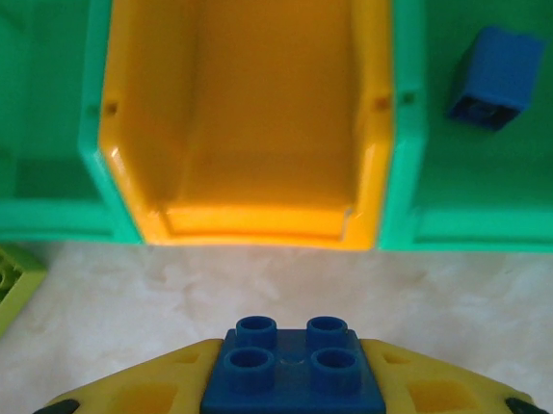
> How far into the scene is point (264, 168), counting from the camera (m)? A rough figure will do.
~0.23 metres.
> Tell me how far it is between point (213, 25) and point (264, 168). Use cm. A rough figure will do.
~10 centimetres.
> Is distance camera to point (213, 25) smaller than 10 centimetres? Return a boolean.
False
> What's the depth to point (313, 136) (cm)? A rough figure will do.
~23 centimetres.
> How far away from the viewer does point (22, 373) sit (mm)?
~236 millimetres.
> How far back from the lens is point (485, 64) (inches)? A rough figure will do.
~7 inches.
